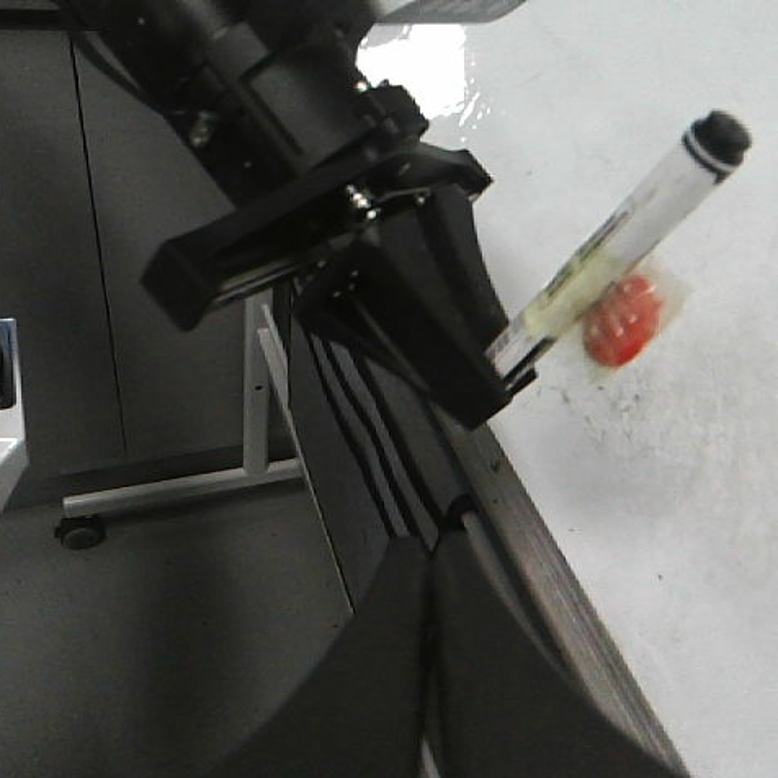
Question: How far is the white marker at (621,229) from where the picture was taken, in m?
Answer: 0.211 m.

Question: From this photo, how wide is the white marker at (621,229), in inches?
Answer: 0.6 in.

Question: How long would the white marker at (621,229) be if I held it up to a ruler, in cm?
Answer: 10.0 cm.

